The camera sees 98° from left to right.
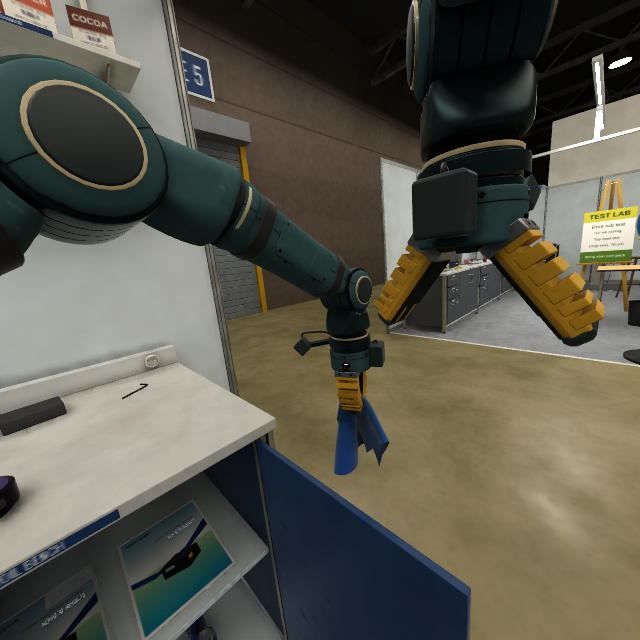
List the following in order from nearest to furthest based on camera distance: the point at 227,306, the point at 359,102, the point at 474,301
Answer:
the point at 474,301, the point at 227,306, the point at 359,102

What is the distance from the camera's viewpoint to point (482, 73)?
165 millimetres

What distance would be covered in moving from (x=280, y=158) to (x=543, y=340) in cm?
704.7

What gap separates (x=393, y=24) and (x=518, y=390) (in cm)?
1150.9

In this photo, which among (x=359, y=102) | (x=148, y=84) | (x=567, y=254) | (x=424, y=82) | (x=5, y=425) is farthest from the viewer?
(x=359, y=102)

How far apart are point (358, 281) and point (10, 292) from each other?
1.07m

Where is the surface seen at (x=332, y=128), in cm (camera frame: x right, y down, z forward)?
(38.3, -586.3, 851.4)

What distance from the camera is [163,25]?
3.424 ft

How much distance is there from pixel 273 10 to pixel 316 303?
285.45 inches

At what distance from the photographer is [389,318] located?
0.25 m

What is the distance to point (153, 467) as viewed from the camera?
519 mm

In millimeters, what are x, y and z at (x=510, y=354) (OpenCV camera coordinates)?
(2070, 375, 3022)

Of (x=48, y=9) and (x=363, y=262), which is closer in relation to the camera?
(x=48, y=9)

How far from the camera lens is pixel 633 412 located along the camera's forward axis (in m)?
1.87

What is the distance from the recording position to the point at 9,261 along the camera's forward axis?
16.4 centimetres

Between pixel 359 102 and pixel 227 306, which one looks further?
pixel 359 102

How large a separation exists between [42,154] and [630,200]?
9.61 m

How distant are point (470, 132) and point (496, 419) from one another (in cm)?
225.3

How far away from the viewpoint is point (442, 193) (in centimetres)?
15.9

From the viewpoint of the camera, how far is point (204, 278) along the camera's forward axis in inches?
48.48

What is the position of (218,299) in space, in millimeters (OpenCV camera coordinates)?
(-463, -94, 1269)

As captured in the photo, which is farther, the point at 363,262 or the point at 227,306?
the point at 363,262

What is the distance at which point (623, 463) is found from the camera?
1.47 m
